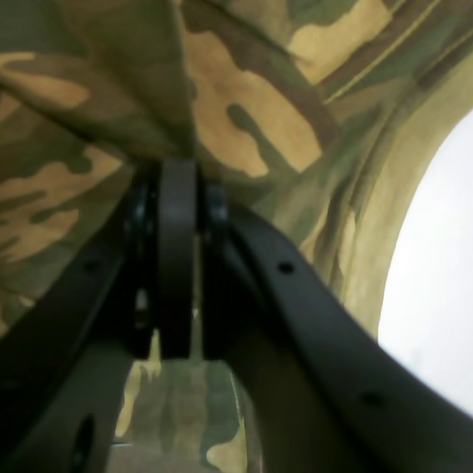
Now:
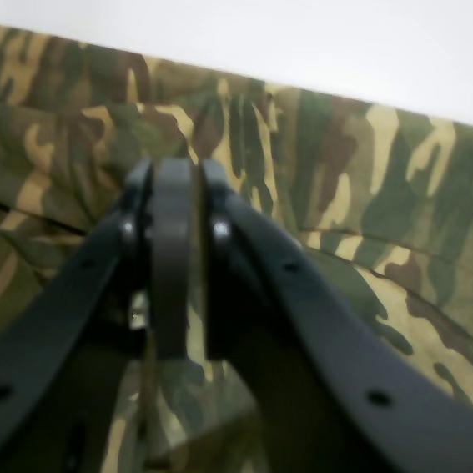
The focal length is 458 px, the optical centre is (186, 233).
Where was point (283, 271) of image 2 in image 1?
on the gripper
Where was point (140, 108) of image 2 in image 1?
out of view
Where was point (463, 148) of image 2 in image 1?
out of view
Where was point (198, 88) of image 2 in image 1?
out of view
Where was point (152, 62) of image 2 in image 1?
out of view
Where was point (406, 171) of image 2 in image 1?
out of view
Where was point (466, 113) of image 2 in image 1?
out of view
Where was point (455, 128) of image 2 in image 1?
out of view
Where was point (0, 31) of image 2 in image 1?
out of view
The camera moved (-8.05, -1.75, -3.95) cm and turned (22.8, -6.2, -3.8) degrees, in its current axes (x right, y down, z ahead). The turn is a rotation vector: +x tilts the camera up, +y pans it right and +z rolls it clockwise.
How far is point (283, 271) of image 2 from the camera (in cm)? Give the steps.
In image 1: it moves with the camera, so can't triangulate
Depth ≈ 7.9 cm
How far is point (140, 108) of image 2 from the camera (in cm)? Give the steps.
In image 1: out of view, so can't triangulate
Depth ≈ 23.4 cm
